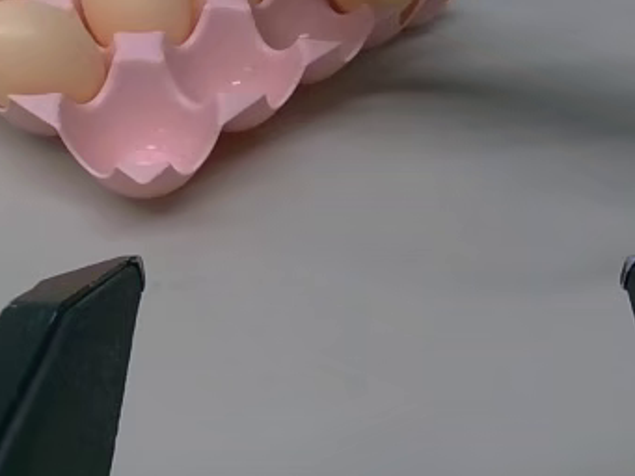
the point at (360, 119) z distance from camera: 29.7 centimeters.
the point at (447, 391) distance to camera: 20.5 centimeters.
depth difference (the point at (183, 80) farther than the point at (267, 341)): 4.9 centimeters.
